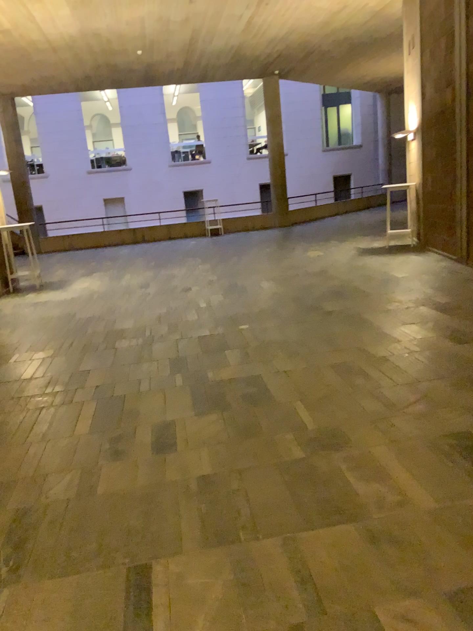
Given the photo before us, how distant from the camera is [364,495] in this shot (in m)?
2.45

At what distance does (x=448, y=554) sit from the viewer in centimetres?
203

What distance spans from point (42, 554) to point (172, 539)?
567 millimetres

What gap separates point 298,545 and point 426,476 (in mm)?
791

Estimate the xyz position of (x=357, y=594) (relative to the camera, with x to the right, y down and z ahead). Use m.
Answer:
(0.44, 1.02, 1.88)

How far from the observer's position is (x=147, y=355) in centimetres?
490

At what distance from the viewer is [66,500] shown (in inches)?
105

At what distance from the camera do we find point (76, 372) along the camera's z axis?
4.63 m

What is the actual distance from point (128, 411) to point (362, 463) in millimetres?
1717

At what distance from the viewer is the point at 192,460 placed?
2934mm

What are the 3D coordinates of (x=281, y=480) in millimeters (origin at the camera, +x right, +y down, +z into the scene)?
(229, 868, 2648)

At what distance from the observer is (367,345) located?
14.8 ft

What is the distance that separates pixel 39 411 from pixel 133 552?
1935 mm

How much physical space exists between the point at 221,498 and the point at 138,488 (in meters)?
0.46

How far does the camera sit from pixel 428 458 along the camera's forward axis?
2.70 m

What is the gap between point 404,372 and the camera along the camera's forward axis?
3.87m

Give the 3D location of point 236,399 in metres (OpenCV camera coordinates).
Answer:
(0.01, 0.64, 3.73)

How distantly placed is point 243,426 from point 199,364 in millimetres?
1275
